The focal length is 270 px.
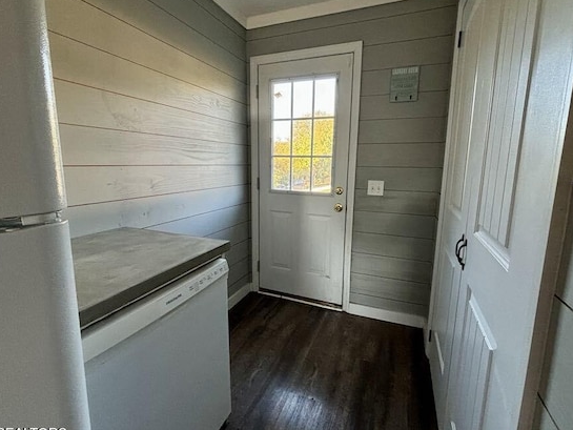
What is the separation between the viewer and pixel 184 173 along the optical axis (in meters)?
1.79

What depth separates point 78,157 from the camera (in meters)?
1.20

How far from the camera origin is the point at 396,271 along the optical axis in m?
2.09

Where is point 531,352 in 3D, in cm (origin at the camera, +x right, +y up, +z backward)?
(44, -25, -47)

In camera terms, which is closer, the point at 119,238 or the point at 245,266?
the point at 119,238

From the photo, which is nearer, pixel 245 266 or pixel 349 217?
pixel 349 217

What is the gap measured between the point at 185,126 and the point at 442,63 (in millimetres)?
1777

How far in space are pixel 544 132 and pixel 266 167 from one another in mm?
2023

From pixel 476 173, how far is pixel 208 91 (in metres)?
1.75

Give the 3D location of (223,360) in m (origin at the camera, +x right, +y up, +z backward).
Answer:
(-0.28, -0.64, -1.22)

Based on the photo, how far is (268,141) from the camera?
231 cm

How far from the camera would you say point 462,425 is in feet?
3.06

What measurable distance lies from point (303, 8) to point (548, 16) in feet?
6.45

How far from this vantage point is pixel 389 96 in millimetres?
1886

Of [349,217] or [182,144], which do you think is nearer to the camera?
[182,144]

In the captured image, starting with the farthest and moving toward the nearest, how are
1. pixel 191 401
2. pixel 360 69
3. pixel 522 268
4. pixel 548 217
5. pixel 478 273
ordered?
pixel 360 69 > pixel 191 401 > pixel 478 273 > pixel 522 268 > pixel 548 217

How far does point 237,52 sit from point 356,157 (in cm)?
131

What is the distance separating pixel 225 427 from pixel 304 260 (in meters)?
1.31

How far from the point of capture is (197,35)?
176cm

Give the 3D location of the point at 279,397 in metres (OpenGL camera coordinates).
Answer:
(-0.04, -1.01, -1.53)

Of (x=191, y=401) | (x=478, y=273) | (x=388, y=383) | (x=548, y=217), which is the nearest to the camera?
(x=548, y=217)

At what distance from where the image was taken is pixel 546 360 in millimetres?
456

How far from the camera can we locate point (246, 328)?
6.99 ft
